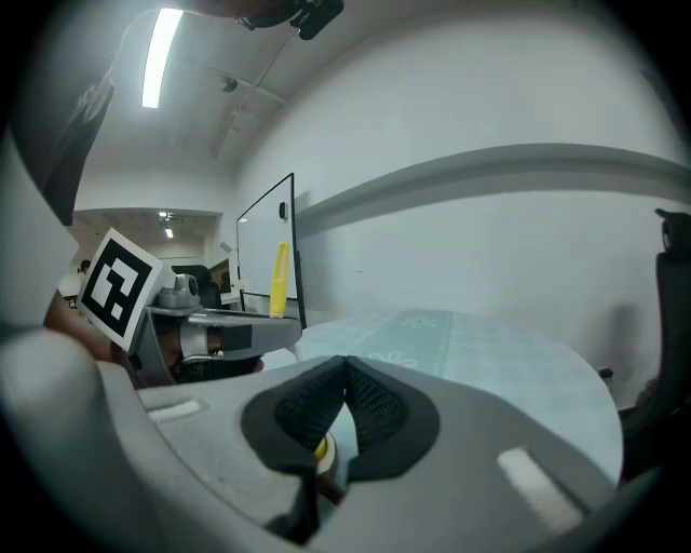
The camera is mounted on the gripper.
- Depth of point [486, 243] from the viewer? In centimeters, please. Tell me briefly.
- The z-distance from the camera to point [486, 243] is 68.1 cm.
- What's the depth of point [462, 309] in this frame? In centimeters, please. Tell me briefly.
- The z-distance from the camera to point [462, 309] is 76.7 cm.
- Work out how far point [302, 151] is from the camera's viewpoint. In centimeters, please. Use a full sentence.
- The distance between the camera and point [302, 151] comes out to 126.0 cm.
